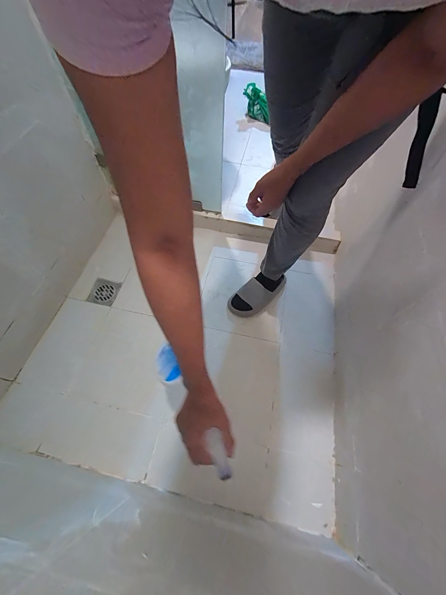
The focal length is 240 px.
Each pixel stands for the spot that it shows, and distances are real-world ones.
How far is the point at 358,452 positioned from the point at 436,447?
0.24m

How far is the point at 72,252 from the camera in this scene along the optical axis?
85.7 cm

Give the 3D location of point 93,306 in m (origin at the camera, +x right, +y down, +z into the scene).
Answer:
(-0.465, 0.031, 0.865)

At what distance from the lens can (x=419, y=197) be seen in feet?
1.72

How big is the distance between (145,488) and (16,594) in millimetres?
438

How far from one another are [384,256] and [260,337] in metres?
0.43

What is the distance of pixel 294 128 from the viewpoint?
0.58 meters

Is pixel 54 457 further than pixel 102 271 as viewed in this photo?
No

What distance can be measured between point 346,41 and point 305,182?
0.20m

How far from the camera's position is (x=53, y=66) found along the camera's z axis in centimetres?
64.4

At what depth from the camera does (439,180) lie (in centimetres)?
47.2

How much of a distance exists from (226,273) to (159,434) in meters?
0.57

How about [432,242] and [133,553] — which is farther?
[432,242]

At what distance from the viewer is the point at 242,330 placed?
2.759 feet

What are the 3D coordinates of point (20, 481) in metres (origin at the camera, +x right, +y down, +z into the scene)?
(-0.498, 0.453, 0.595)

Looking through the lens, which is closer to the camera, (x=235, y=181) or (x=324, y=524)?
(x=324, y=524)

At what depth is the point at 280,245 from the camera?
0.67 metres

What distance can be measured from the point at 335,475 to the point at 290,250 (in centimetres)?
59.4

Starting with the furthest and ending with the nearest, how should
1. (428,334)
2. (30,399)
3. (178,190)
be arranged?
(30,399)
(428,334)
(178,190)

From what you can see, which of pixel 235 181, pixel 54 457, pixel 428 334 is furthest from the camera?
pixel 235 181

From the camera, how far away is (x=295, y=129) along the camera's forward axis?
582 millimetres

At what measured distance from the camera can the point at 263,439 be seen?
67.7 cm

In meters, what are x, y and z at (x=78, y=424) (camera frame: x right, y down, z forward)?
(-0.415, 0.366, 0.697)
